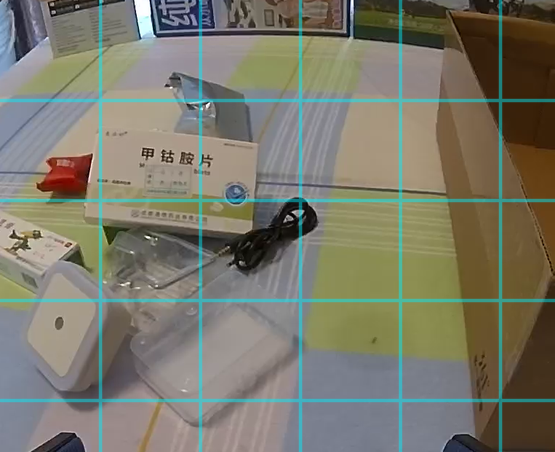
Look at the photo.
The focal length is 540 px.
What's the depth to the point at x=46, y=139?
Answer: 56.0 cm
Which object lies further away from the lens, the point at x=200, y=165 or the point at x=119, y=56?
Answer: the point at x=119, y=56
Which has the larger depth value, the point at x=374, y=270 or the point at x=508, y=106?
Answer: the point at x=508, y=106
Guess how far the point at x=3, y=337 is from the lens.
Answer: 34.8 cm
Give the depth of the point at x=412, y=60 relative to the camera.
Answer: 66.6 cm
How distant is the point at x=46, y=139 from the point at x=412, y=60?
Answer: 45.1 cm
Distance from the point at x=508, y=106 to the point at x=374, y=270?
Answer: 23.4 cm
